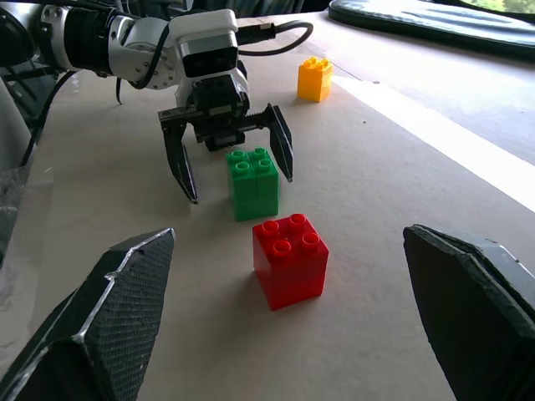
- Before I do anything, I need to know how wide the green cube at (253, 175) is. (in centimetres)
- Width-wise, the green cube at (253, 175) comes in at 3.3 centimetres.
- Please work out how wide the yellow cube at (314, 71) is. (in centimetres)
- Edge to edge, the yellow cube at (314, 71) spans 3.8 centimetres.
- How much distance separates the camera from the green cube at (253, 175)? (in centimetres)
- The range from the camera to the green cube at (253, 175) is 21.9 centimetres.
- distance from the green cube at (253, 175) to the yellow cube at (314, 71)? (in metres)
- The distance from the green cube at (253, 175) to the yellow cube at (314, 71) is 0.208 metres.
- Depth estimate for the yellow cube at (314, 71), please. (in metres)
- The distance from the camera to the yellow cube at (314, 71) is 0.370 metres.
